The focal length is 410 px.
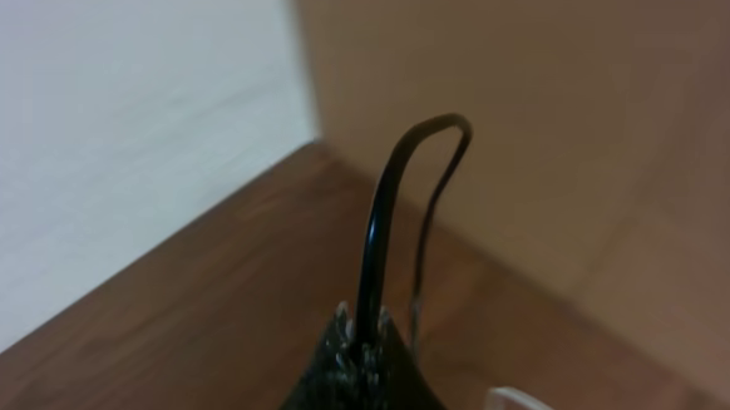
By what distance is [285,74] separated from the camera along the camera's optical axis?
1.824 feet

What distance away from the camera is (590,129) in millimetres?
313

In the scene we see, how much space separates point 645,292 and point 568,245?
7.1 cm

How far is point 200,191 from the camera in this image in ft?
1.789

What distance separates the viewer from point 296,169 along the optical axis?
0.612 m

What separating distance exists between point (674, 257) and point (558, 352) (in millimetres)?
137

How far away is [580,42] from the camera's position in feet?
0.927

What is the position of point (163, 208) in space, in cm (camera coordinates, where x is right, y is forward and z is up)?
(-26.1, 51.6, -0.5)

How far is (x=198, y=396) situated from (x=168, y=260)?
192 millimetres

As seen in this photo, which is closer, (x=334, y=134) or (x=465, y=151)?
(x=465, y=151)

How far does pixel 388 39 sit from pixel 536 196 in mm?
210

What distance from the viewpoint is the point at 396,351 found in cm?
7.7

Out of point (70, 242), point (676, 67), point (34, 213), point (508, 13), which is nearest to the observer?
point (676, 67)

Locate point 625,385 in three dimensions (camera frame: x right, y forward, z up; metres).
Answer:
(0.235, 0.373, -0.163)

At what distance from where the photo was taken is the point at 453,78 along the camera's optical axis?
1.236ft

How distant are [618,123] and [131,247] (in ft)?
1.757

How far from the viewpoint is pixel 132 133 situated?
44.4 centimetres

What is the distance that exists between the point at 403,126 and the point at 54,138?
36.2cm

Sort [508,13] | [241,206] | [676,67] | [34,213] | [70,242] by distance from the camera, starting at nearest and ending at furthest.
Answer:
[676,67]
[508,13]
[34,213]
[70,242]
[241,206]

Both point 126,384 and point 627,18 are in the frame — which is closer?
point 627,18

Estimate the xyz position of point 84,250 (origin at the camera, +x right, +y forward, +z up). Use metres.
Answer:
(-0.329, 0.461, -0.053)

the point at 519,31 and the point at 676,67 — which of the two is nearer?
the point at 676,67

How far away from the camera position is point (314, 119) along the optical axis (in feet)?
2.009
